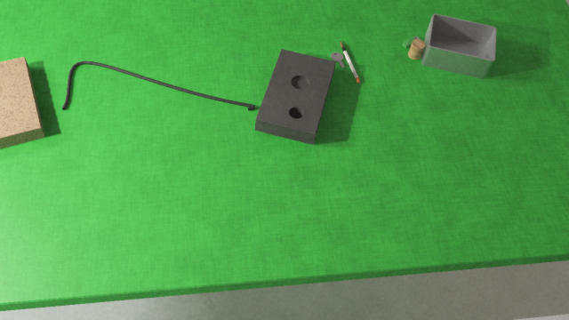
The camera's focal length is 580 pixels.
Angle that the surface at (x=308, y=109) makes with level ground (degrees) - 0 deg
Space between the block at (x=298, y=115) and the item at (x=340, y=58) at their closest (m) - 0.02 m
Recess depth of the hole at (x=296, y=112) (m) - 0.02 m
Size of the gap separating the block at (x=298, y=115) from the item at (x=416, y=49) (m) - 0.17 m
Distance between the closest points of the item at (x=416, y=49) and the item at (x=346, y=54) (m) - 0.13 m
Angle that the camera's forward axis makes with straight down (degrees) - 34 deg
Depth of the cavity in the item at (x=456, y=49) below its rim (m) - 0.05 m
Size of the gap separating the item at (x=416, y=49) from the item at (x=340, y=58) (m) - 0.14 m
